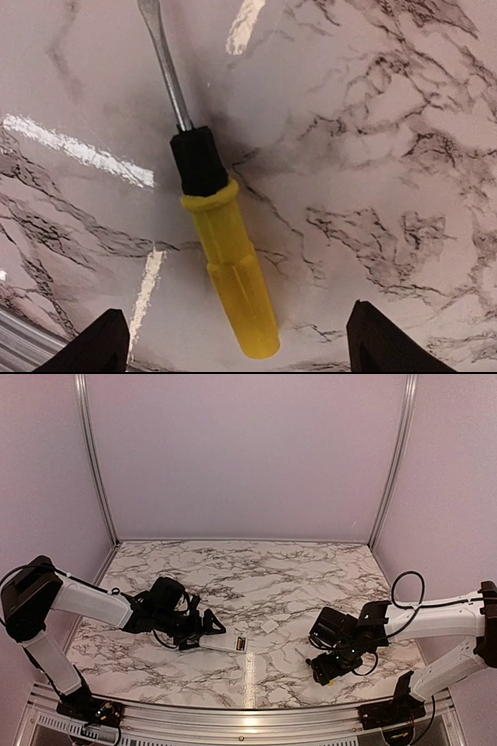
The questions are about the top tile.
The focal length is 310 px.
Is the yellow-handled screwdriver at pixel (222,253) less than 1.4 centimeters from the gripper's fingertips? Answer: No.
